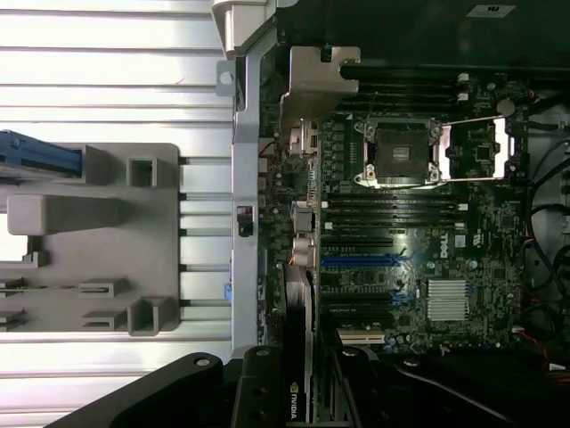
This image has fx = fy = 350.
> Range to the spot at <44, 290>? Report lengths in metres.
0.370 metres
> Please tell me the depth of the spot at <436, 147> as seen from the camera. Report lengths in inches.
14.6 inches
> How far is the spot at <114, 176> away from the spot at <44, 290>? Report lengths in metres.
0.142 metres
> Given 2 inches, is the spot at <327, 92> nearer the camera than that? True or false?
false
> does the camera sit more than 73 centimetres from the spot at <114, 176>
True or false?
false
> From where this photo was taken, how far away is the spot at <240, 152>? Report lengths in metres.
0.222 metres
